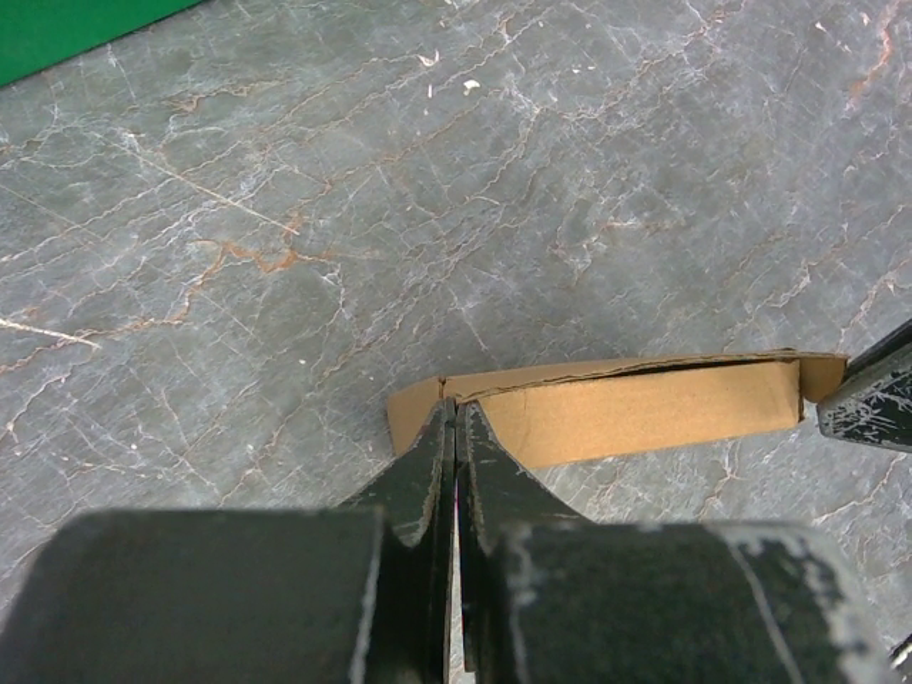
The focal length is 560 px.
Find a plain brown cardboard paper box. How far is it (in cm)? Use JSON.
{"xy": [590, 409], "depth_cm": 16.5}
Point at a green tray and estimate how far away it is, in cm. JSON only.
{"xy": [43, 32], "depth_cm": 21.3}
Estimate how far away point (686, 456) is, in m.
0.270
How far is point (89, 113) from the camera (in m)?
0.232
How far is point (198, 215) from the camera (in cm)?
23.4
